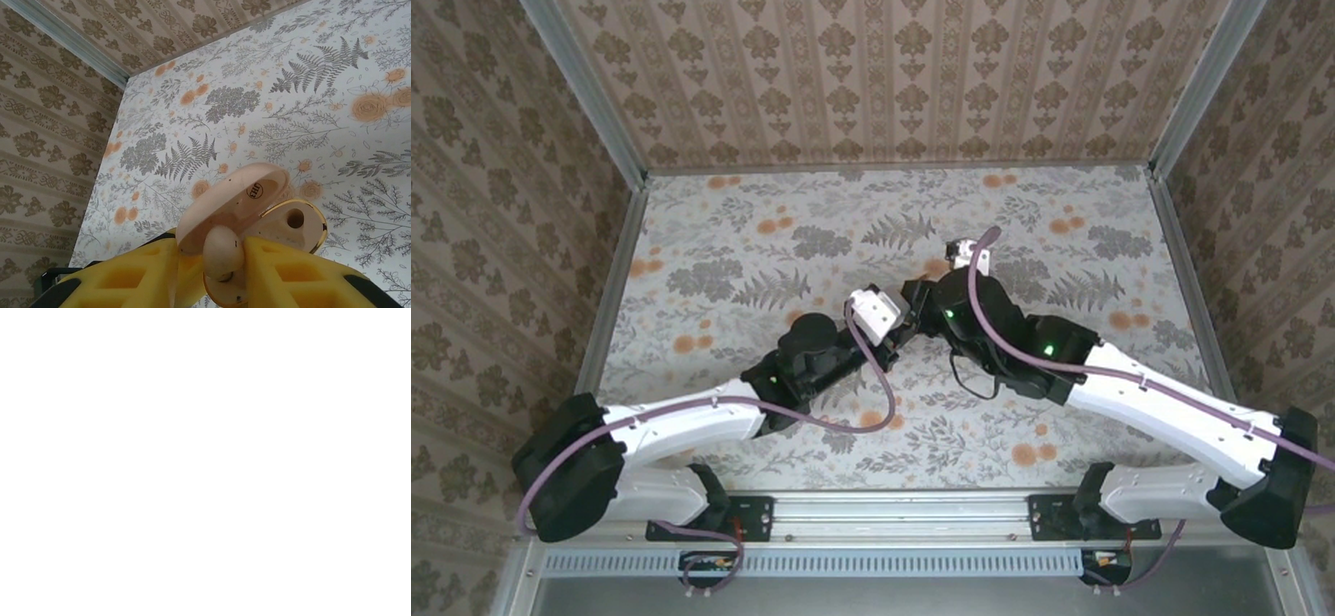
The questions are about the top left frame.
Q: in the gripper's frame, how should the end effector translate to align with the open pink charging case near column 286, row 233 (centimetres)? right 3.0 cm; up 0.1 cm
How much more must the gripper move forward for its fingers to be level with the open pink charging case near column 286, row 233 (centimetres)? 0.7 cm
